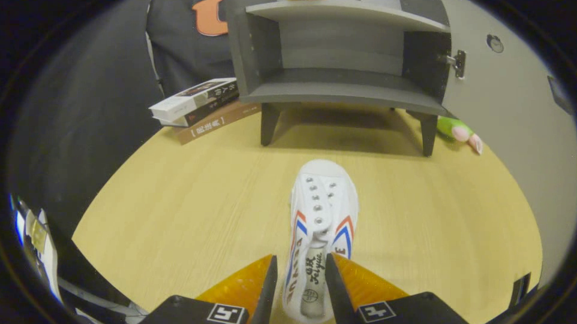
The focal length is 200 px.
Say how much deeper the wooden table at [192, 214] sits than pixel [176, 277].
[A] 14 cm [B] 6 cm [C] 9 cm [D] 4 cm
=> C
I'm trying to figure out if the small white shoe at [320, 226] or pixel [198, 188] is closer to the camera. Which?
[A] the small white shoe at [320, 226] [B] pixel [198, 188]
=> A
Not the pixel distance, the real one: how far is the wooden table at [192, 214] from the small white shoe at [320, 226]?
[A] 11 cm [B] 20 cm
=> B
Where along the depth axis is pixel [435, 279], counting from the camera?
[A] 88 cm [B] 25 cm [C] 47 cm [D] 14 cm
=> D
